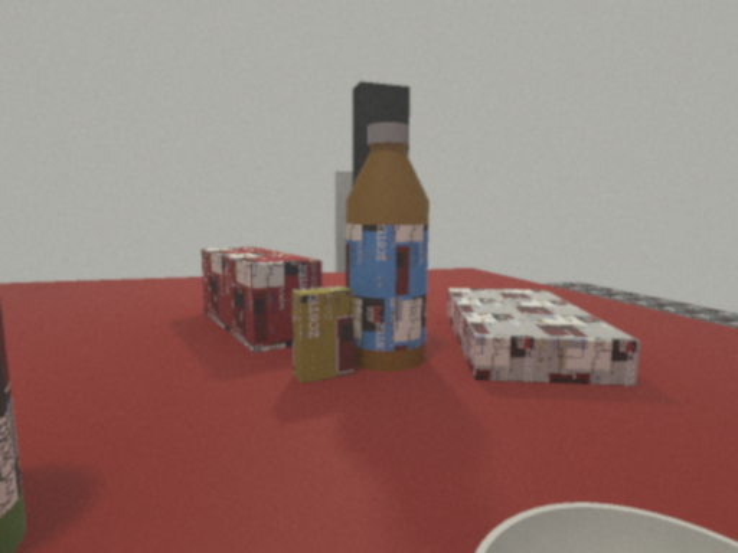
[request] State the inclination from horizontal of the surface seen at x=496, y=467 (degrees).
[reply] 0
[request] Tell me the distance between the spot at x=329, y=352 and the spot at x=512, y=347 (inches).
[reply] 4.7
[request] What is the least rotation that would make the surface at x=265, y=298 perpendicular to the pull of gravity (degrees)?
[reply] 90
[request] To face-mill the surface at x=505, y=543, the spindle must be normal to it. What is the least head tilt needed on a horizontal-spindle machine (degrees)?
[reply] 3
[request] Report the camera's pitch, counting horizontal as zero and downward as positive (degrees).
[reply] 8
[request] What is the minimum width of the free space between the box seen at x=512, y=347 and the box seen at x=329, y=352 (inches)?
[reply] 3.2
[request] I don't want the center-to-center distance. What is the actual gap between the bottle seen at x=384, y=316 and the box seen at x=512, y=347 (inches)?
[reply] 1.2
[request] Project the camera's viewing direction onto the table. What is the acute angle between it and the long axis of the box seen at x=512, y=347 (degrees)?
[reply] 5
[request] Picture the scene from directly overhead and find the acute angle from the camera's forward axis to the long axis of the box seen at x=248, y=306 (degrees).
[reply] 34
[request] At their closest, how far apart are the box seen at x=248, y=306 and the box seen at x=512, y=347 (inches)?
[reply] 4.6
